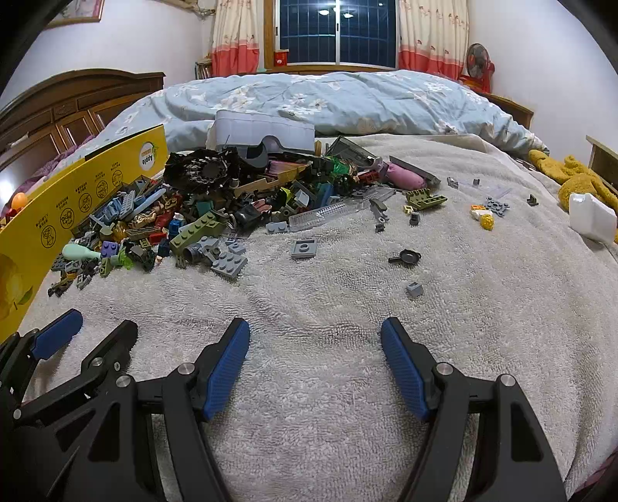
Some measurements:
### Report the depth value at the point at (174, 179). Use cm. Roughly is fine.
About 17 cm.

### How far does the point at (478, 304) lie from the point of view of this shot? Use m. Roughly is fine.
About 0.11 m.

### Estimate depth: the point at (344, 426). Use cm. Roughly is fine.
About 8 cm.

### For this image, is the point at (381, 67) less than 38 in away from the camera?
No.

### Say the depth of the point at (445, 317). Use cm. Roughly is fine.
About 11 cm.

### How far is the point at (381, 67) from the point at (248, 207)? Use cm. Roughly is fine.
About 284 cm.

